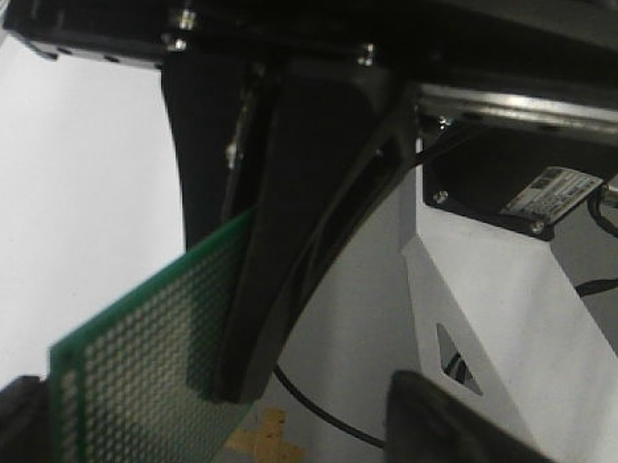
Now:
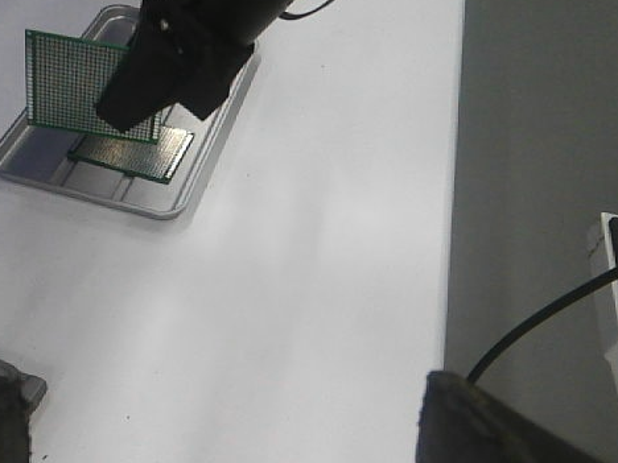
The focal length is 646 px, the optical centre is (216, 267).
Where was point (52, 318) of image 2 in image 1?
out of view
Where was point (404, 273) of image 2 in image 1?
hidden
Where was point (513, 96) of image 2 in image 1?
hidden
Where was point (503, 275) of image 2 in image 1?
hidden
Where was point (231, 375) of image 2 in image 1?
[13, 243]
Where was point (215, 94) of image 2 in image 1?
moved
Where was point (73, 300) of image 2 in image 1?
out of view
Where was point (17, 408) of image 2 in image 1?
on the gripper
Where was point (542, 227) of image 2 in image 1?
hidden
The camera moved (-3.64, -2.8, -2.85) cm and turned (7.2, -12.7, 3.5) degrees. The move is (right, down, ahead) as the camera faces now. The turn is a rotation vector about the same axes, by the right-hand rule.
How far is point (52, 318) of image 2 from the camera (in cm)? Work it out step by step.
Match in image 1: out of view, so can't triangulate
Depth ≈ 39.1 cm
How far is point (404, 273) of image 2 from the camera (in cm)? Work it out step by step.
Match in image 1: hidden, so can't triangulate
Depth ≈ 43.1 cm
